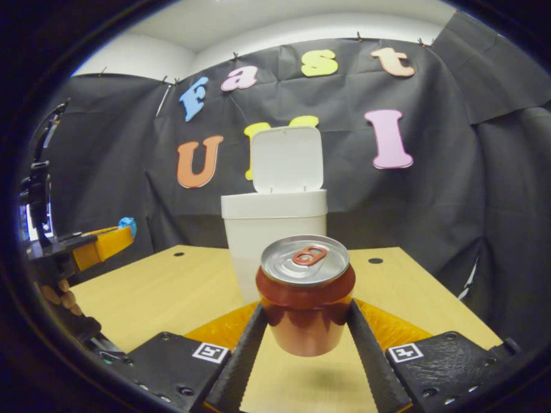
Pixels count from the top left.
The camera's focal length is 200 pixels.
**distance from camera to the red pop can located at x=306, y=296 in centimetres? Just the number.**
8.5

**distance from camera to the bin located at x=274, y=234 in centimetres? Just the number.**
33.2

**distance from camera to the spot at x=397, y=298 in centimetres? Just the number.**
34.4

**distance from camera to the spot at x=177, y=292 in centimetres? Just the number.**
48.2

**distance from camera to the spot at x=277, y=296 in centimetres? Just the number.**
9.1

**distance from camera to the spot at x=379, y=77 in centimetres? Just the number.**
63.7

